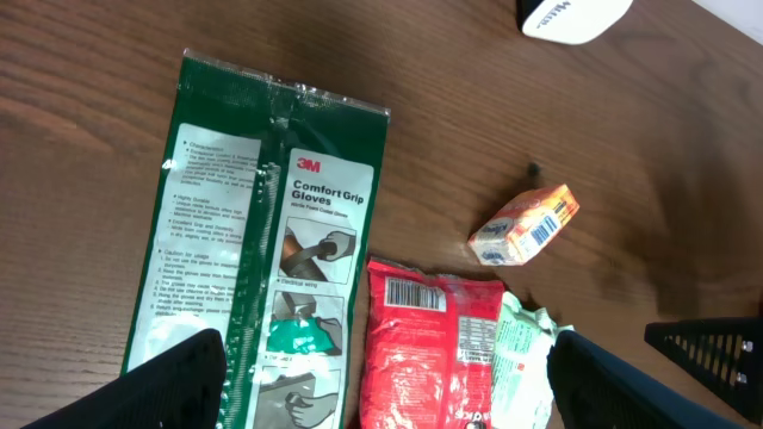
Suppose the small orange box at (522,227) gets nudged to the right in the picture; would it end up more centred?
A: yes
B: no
B
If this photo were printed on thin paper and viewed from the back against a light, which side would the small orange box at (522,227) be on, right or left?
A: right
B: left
B
